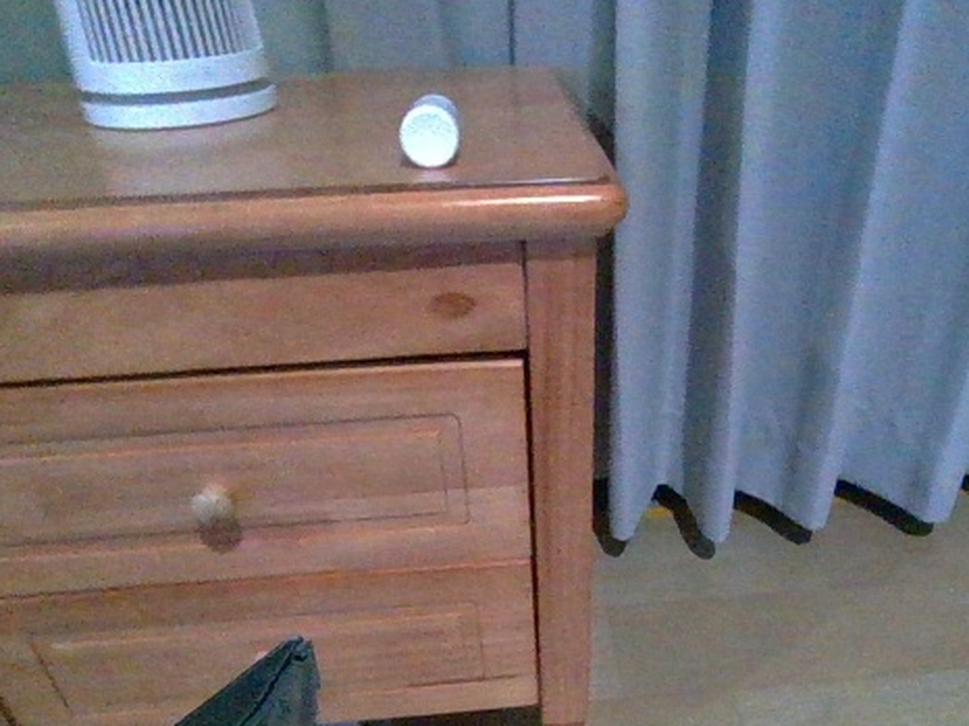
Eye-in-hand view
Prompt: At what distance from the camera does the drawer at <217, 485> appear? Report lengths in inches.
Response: 19.9 in.

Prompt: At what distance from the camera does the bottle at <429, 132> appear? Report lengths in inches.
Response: 17.0 in.

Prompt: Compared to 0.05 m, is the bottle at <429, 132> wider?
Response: No.

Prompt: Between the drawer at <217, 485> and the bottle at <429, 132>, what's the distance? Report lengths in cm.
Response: 24.6 cm.

